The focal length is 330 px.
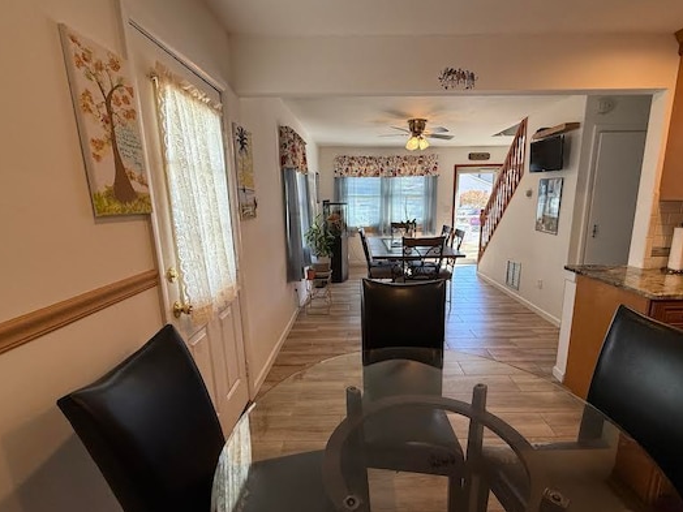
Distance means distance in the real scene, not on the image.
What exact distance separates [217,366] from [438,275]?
2.82 meters

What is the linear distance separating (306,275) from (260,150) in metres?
2.05

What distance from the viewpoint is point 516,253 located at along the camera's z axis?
14.6 feet

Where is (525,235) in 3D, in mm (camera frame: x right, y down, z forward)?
(2424, -262, 4229)

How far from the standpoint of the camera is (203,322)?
1.62 metres

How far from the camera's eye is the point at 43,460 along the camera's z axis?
2.83 ft

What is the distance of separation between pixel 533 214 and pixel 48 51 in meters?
4.44

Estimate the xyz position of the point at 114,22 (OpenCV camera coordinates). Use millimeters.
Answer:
(-745, -767, 1193)

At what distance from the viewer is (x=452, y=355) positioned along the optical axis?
8.66 ft

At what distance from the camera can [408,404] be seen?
1411 mm

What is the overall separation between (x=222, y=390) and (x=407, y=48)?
2.35 meters

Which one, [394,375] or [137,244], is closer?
[137,244]

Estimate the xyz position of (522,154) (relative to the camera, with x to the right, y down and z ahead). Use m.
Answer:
(2.48, -1.37, 4.46)

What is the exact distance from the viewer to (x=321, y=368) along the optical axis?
1967mm

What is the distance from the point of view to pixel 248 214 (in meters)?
2.41

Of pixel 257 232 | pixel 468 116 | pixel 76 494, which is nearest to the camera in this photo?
pixel 76 494

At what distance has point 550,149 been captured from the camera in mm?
3515

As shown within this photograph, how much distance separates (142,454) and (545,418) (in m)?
1.97

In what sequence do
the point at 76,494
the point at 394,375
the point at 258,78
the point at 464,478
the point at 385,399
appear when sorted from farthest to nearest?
the point at 258,78, the point at 394,375, the point at 385,399, the point at 464,478, the point at 76,494

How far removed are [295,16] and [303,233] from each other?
2563 millimetres

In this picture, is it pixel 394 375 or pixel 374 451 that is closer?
pixel 374 451

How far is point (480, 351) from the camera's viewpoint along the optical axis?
9.90ft

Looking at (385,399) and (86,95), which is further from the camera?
(385,399)
